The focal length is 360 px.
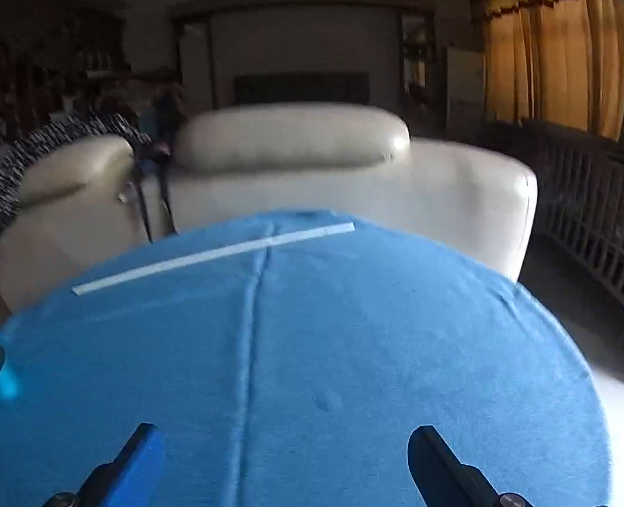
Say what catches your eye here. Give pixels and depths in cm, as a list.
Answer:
- thin white stick (213, 255): 64.3 cm

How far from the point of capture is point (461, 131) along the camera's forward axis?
13.281 ft

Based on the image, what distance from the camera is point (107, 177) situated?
0.808m

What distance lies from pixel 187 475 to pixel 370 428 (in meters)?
0.171

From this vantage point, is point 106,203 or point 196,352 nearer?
point 196,352

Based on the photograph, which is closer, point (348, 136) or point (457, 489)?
point (457, 489)

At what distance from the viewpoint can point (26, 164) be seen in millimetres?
731

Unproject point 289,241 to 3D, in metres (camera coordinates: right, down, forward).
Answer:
(-0.043, -0.024, 0.692)

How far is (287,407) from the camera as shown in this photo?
12.74 inches

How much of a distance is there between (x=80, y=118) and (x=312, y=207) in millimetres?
720

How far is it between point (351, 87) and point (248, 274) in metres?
4.276

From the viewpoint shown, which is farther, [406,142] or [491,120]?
[491,120]

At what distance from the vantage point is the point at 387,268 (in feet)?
1.945

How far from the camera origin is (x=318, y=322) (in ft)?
1.486

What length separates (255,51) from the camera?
404.1 cm

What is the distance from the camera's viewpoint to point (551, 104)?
2.576 meters

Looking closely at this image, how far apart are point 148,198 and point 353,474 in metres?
0.766

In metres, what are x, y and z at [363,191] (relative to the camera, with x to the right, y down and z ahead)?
(0.115, -0.139, 0.791)
